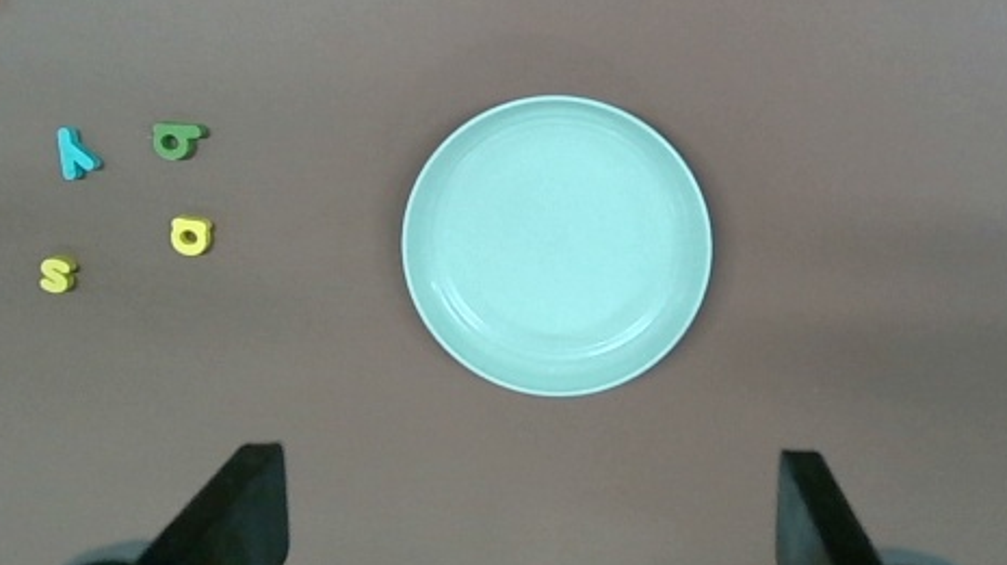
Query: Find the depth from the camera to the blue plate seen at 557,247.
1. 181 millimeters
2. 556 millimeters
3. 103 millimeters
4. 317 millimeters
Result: 2
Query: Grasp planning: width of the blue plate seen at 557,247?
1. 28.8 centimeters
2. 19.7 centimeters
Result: 2
